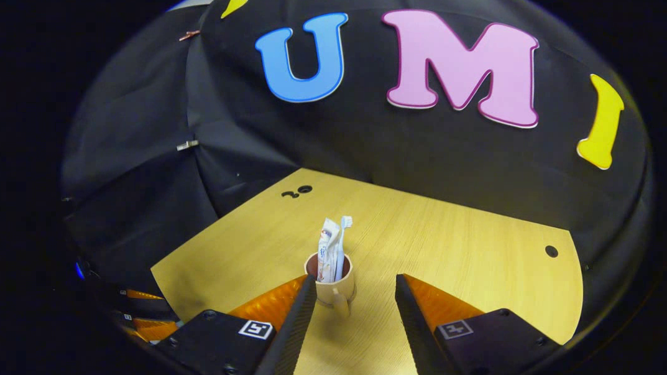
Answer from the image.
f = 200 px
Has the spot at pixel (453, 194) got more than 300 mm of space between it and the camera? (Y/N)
Y
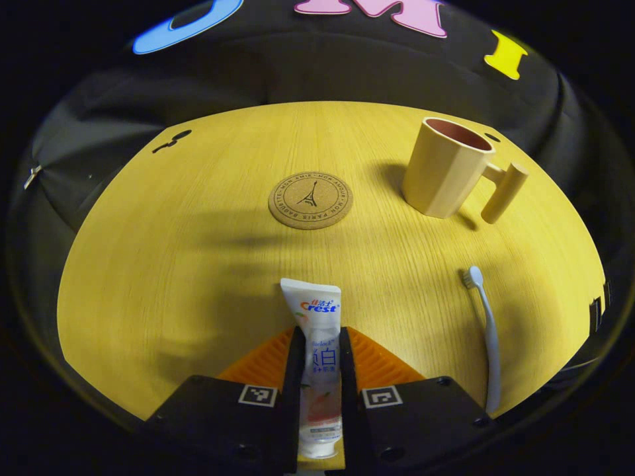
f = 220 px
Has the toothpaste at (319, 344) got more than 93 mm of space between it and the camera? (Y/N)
Y
